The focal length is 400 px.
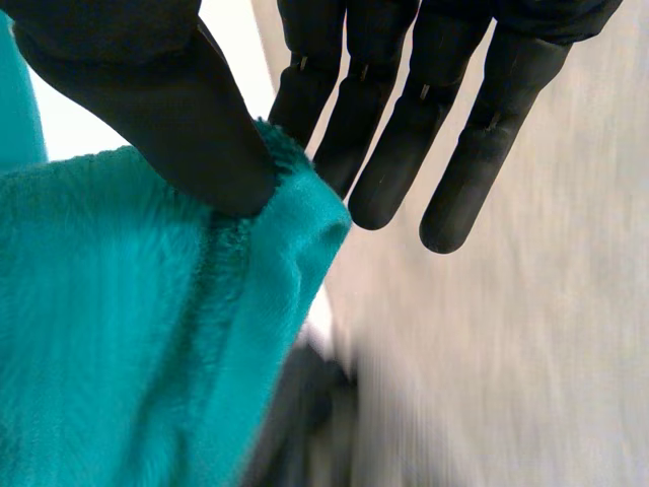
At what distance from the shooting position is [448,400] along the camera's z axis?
0.614 meters

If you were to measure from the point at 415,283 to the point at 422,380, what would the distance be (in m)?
0.155

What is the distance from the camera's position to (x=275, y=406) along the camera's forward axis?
274mm

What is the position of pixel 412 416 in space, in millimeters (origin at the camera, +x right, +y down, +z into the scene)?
(144, 278, 628)

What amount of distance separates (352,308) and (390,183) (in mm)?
538

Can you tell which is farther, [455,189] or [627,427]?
[627,427]

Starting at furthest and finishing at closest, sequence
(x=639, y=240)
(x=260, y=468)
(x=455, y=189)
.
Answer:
(x=639, y=240) > (x=260, y=468) > (x=455, y=189)

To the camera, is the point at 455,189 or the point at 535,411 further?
the point at 535,411

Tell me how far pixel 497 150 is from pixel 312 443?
0.724 ft

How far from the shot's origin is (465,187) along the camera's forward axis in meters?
0.117

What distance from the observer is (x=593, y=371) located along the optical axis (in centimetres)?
55.1

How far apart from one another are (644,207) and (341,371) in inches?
18.65

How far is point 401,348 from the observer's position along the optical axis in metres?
0.631

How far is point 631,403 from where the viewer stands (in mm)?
541

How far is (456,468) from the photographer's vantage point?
618mm

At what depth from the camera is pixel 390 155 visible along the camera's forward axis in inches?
5.03

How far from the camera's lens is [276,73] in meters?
0.660

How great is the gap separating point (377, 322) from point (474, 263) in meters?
0.174

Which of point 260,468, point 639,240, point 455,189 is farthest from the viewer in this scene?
point 639,240

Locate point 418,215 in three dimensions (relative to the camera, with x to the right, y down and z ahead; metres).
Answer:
(0.147, -0.037, 0.606)

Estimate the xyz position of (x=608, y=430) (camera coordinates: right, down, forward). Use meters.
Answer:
(0.401, 0.265, 0.551)

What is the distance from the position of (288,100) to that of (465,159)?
58 millimetres

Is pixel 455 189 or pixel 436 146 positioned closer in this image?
pixel 455 189
